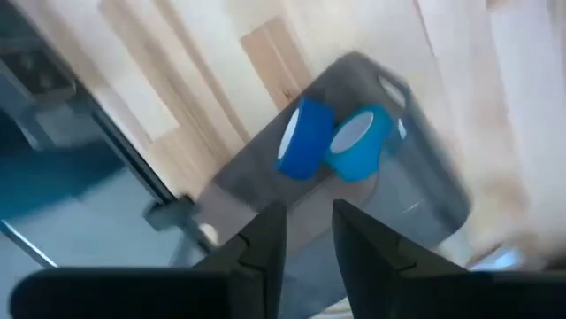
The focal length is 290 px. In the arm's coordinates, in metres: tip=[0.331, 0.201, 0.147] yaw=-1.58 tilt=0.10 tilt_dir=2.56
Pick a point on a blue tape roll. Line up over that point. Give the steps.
Blue tape roll: at (307, 136)
Where the gripper would land: (307, 119)
Offset right in the image ≈ 0.000 m
Offset up in the image ≈ -0.011 m
Image right, in the arm's axes = (cos(yaw), sin(yaw)) = (cos(-1.58), sin(-1.58)) = (-0.009, -1.000)
Image up, in the arm's axes = (-sin(yaw), cos(yaw)) = (1.000, -0.009)
Move = offset right · image right + offset up · image up = 0.000 · (-0.009, -1.000) + (-0.011) · (1.000, -0.009) = (-0.011, 0.000) m
Goal = tip + move = (0.331, 0.201) + (-0.011, 0.000) = (0.320, 0.201) m
Length of the move = √((-0.011)² + 0.000²) = 0.011 m
Lined up already (within 0.02 m)? 0.011 < 0.02, so yes
